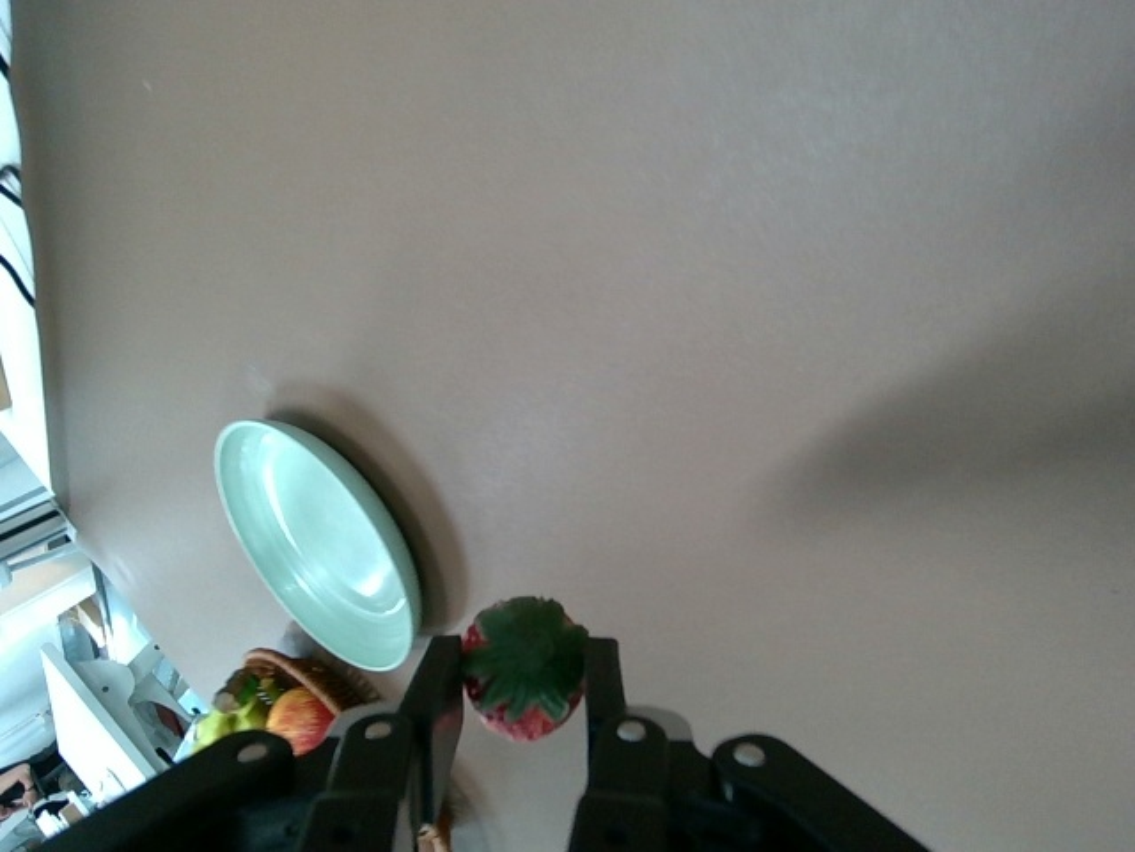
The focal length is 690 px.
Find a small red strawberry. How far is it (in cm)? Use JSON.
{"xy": [522, 646], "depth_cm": 14.6}
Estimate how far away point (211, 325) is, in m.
0.472
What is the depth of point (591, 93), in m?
0.235
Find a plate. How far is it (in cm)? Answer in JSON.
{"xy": [313, 528], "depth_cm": 50.9}
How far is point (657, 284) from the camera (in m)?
0.252
